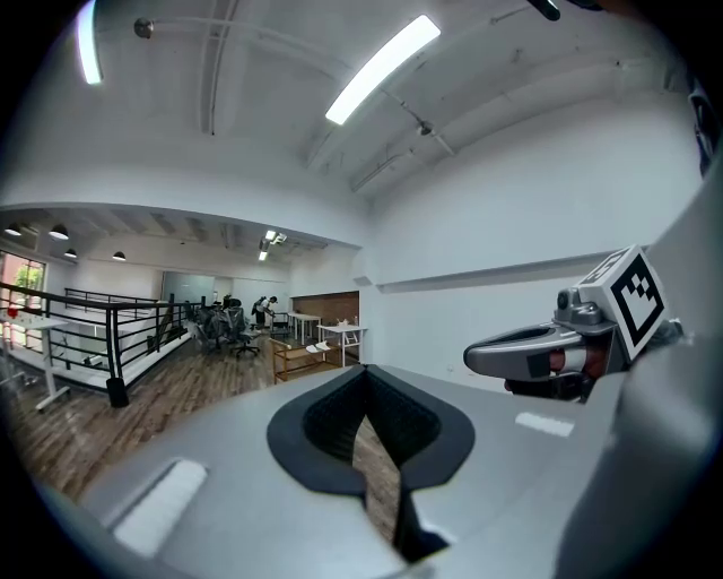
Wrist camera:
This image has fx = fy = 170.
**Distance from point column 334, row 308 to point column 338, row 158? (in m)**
3.22 metres.

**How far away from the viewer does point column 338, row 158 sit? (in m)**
2.28 metres.

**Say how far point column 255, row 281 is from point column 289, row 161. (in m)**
4.82 metres.

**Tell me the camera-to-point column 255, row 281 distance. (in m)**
5.64 metres.

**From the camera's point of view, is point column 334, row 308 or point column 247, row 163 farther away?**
Point column 334, row 308.

